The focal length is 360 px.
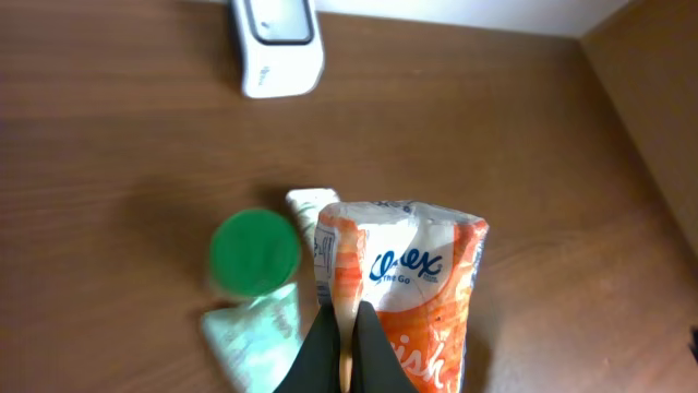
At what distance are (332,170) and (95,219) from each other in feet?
0.779

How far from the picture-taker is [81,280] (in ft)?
0.935

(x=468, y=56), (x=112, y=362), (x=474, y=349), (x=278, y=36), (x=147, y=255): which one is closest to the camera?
(x=112, y=362)

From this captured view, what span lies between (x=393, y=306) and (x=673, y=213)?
3.117ft

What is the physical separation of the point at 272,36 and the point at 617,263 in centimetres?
65.8

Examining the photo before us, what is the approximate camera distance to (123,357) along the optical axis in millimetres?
280

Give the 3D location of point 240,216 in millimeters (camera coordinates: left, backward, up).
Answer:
(84, -272, -15)

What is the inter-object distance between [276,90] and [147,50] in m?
0.139

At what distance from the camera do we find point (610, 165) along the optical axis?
0.709 m

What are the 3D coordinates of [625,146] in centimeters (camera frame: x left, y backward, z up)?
(-60.2, -76.5, 11.0)

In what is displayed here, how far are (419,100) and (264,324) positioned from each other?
0.384m

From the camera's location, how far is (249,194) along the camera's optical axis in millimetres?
369

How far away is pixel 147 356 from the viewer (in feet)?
0.941

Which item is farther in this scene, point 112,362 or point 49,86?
point 49,86

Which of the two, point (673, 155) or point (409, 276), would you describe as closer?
point (409, 276)

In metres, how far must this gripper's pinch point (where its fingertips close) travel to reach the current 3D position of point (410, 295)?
0.021

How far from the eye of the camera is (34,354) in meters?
0.259

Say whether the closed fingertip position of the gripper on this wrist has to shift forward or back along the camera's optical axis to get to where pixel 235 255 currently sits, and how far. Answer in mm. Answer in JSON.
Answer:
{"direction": "forward", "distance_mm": 166}

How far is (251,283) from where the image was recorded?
0.260 m

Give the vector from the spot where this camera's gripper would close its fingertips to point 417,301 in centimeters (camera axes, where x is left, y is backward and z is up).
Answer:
(-2.0, -0.7, 0.3)

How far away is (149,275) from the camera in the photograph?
1.006 feet

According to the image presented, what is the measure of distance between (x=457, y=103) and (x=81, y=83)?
0.489 metres

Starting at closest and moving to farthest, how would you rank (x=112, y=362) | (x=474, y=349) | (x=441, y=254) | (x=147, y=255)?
(x=441, y=254) → (x=112, y=362) → (x=147, y=255) → (x=474, y=349)

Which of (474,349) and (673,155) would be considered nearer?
(474,349)

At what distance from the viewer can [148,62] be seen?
1.212 feet

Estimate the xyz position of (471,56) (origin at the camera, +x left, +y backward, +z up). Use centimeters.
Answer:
(-21.7, -62.8, 25.1)

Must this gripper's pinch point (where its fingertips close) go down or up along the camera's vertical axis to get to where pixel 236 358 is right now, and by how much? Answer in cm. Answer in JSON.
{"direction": "down", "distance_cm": 9.8}
